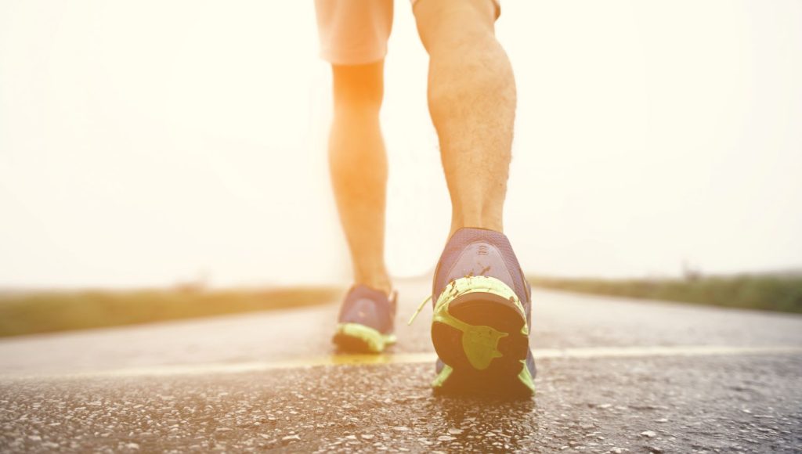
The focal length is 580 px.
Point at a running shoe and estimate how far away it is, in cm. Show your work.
Pixel: (482, 318)
Endpoints: (474, 229), (489, 393)
Apparent size = √((489 − 474)² + (393 − 229)²) = 165 px
Physical size ≈ 15.0 cm
Distance from the camera = focal length × physical size / apparent size = 580 × 15.0 / 165 = 52.7 cm
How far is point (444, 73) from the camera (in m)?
0.60
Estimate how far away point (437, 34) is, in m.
0.63
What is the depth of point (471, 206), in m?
0.57
